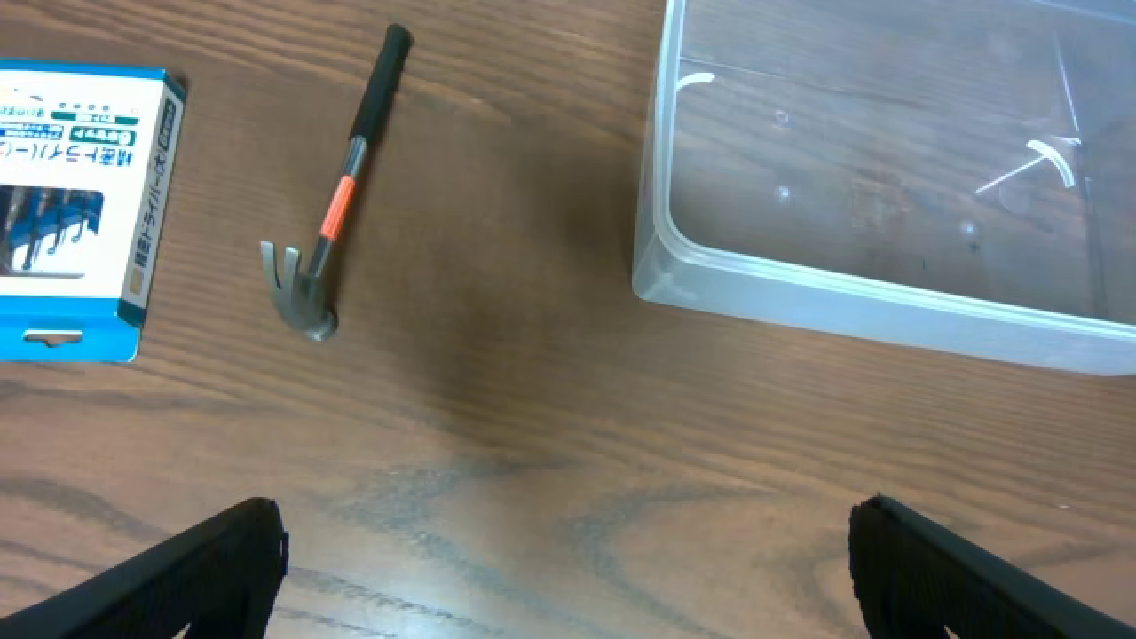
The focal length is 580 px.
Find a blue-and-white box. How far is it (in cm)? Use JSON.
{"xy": [89, 114], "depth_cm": 28.2}
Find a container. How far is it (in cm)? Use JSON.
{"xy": [890, 185], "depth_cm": 35.4}
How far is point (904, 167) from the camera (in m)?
0.359
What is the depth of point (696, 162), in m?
0.342
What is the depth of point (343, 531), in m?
0.270
